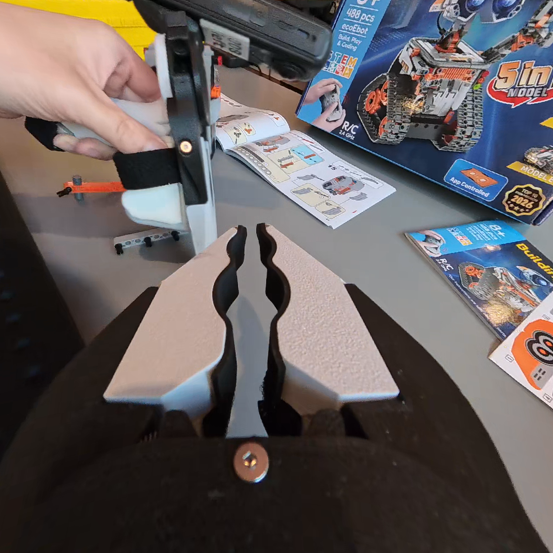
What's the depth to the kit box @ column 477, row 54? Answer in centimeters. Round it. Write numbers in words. thirty centimetres
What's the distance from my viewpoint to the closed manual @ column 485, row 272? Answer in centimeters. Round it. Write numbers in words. twenty-nine centimetres
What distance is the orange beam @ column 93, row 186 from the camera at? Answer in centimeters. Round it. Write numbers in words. twenty-eight centimetres
